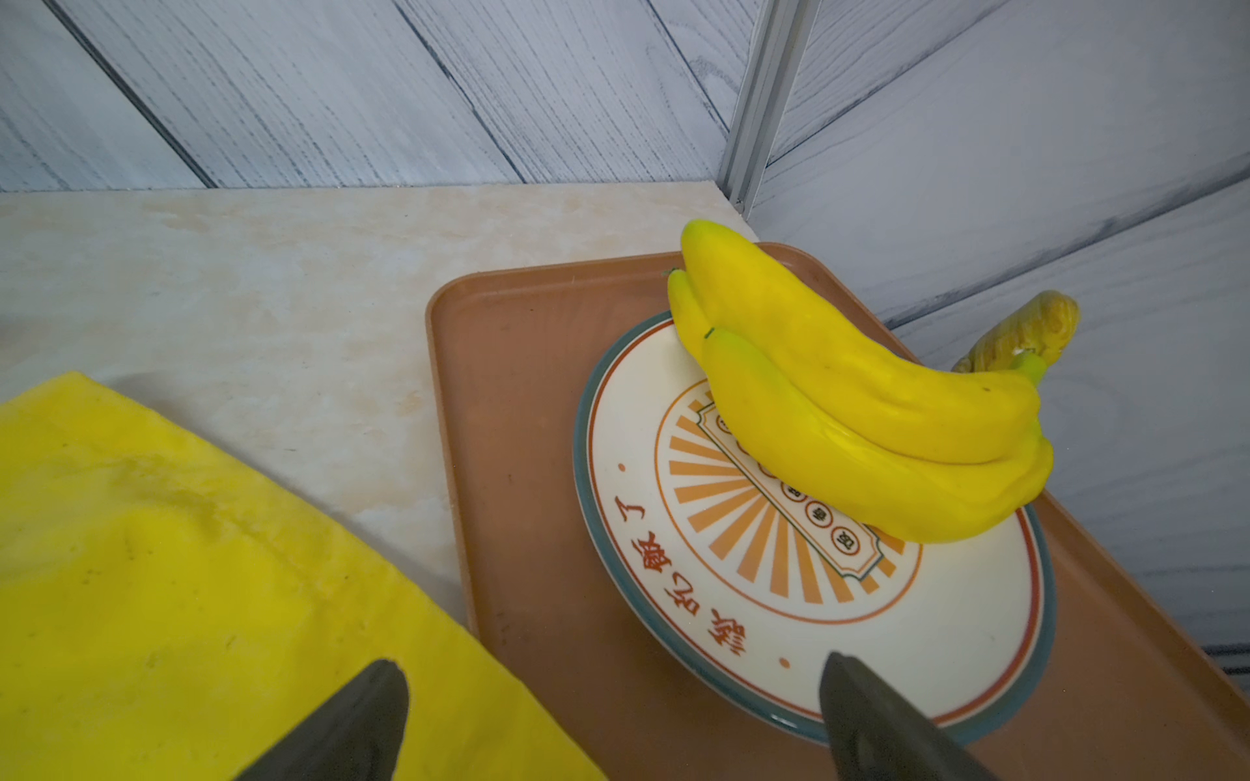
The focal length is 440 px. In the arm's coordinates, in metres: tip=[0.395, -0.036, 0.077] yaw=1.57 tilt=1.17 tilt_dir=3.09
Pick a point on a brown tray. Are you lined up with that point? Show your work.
Brown tray: at (528, 474)
Going straight down, the gripper lands at: (599, 704)
Error right in the image ≈ -0.034 m
Error up in the image ≈ 0.079 m
Image right, in the arm's axes = (cos(yaw), sin(yaw)) = (cos(1.57), sin(1.57)) = (0.001, 1.000)
Image up, in the arm's axes = (-sin(yaw), cos(yaw)) = (-1.000, 0.001)
Move = error right × image right + error up × image up = -0.034 × (0.001, 1.000) + 0.079 × (-1.000, 0.001) = (-0.079, -0.034) m
Target = tip + move = (0.395, -0.036) + (-0.079, -0.034) = (0.316, -0.070) m
Length of the move = √((-0.079)² + (-0.034)²) = 0.086 m
Lined up (within 0.02 m)? 0.086 ≥ 0.02, so no
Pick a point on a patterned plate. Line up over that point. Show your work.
Patterned plate: at (676, 575)
Going straight down, the gripper lands at: (599, 704)
Error right in the image ≈ 0.025 m
Error up in the image ≈ 0.035 m
Image right, in the arm's axes = (cos(yaw), sin(yaw)) = (cos(1.57), sin(1.57)) = (0.001, 1.000)
Image up, in the arm's axes = (-sin(yaw), cos(yaw)) = (-1.000, 0.001)
Move = error right × image right + error up × image up = 0.025 × (0.001, 1.000) + 0.035 × (-1.000, 0.001) = (-0.035, 0.025) m
Target = tip + move = (0.395, -0.036) + (-0.035, 0.025) = (0.360, -0.011) m
Length of the move = √((-0.035)² + 0.025²) = 0.043 m
Already lined up (within 0.02 m)? 0.043 ≥ 0.02, so no
